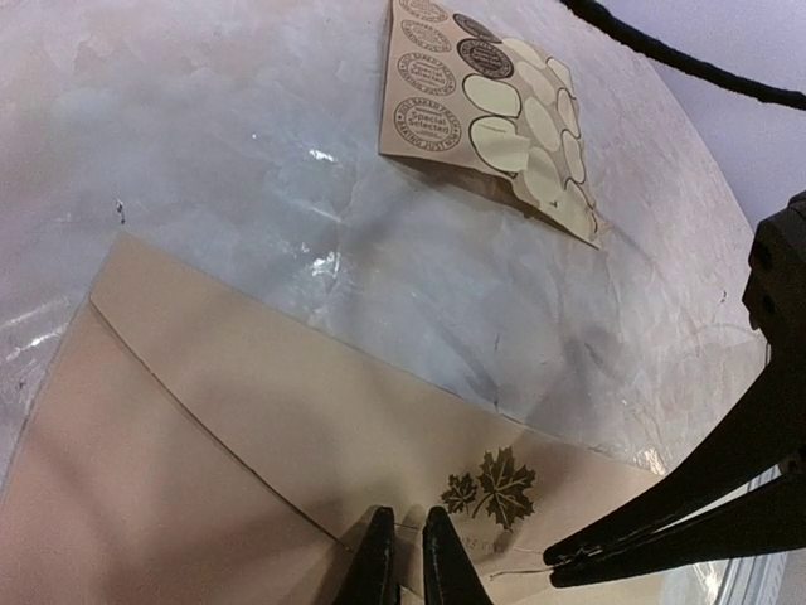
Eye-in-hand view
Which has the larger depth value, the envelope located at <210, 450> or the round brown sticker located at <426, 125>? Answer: the round brown sticker
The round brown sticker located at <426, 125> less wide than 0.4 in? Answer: no
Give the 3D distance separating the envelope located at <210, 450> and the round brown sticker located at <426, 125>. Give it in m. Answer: 0.119 m
